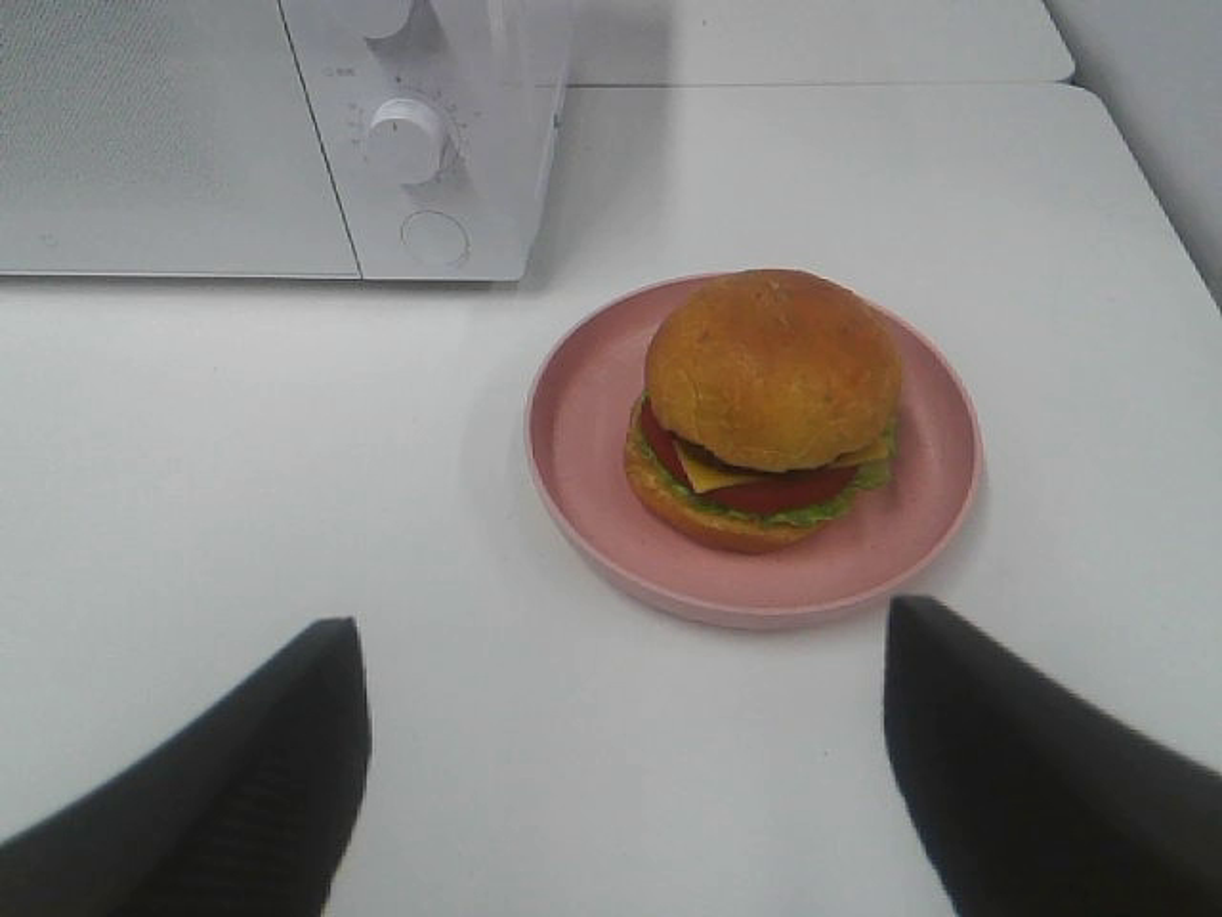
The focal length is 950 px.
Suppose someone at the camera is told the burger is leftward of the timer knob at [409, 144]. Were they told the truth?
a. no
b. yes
a.

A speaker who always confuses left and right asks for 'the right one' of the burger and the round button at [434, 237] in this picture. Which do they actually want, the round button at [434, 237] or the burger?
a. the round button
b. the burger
a.

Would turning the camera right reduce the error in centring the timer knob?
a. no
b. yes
a.

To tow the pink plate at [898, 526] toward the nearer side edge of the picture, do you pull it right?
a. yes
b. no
a.

